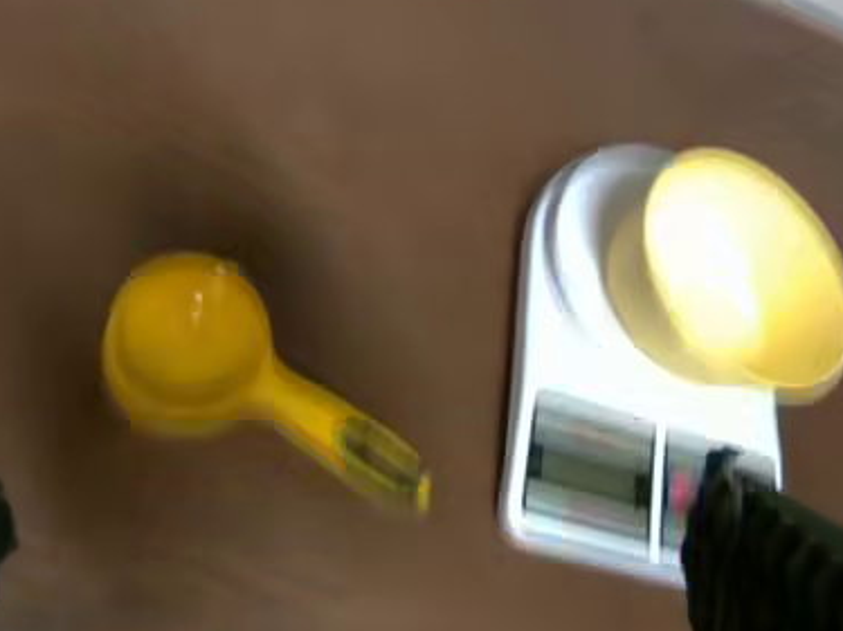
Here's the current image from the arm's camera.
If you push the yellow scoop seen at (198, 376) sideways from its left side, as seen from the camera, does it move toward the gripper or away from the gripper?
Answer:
toward the gripper
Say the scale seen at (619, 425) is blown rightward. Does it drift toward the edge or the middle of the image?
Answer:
the edge
